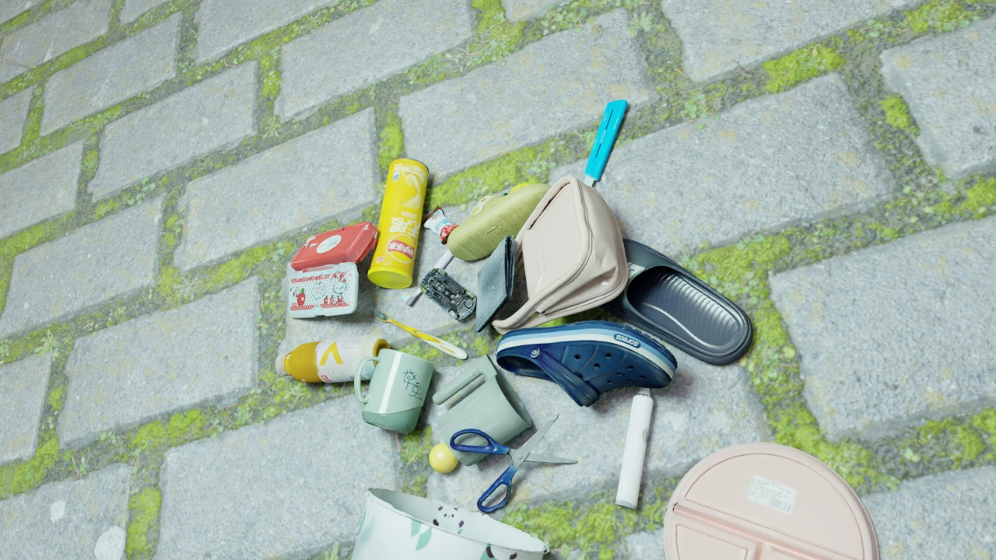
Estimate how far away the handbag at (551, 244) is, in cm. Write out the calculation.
Edges: (560, 179), (559, 318)
Actual size across the line of sight ≈ 19.5 cm
Size in pixels = √((560 − 559)² + (318 − 179)²) = 139 px
Focal length ≈ 710 px
Distance from the camera = focal length × actual size / size in pixels = 710 × 19.5 / 139 = 99.6 cm
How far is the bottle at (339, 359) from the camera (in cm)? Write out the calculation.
Edges: (276, 359), (389, 347)
Actual size across the line of sight ≈ 17.7 cm
Size in pixels = √((389 − 276)² + (359 − 347)²) = 114 px
Distance from the camera = focal length × actual size / size in pixels = 710 × 17.7 / 114 = 110.2 cm
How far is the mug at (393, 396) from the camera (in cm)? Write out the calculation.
Edges: (402, 352), (379, 428)
Actual size across the line of sight ≈ 11.4 cm
Size in pixels = √((402 − 379)² + (428 − 352)²) = 79 px
Distance from the camera = focal length × actual size / size in pixels = 710 × 11.4 / 79 = 102.5 cm
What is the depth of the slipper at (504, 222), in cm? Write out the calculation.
Edges: (533, 183), (462, 260)
Actual size across the line of sight ≈ 16.0 cm
Size in pixels = √((533 − 462)² + (260 − 183)²) = 105 px
Distance from the camera = focal length × actual size / size in pixels = 710 × 16.0 / 105 = 108.2 cm
